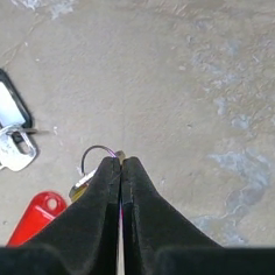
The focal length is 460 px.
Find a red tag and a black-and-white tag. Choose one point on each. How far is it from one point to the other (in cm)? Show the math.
Red tag: at (35, 217), depth ~ 25.3 cm
Black-and-white tag: at (2, 98), depth ~ 26.4 cm
Difference across the image ~ 6.9 cm
Depth difference = 26.4 - 25.3 = 1.1 cm
Distance = sqrt(difference across the image**2 + depth difference**2) = sqrt(6.9**2 + 1.1**2) = 7.0 cm
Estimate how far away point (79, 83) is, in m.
0.26
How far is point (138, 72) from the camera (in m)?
0.25
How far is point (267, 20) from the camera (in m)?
0.24
